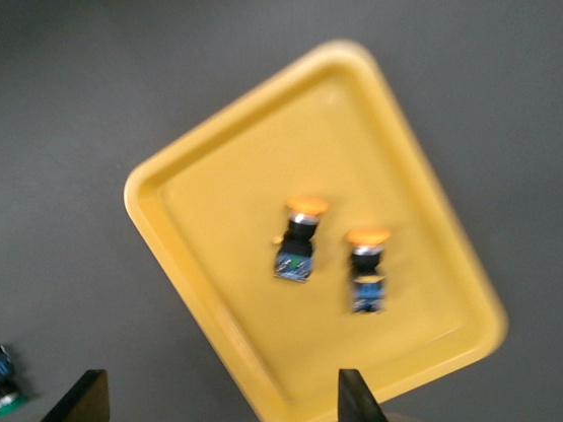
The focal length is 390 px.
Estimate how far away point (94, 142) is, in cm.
41.4
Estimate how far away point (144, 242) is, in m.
0.43
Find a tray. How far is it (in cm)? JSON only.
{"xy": [217, 244], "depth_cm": 42.2}
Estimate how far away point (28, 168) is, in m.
0.43
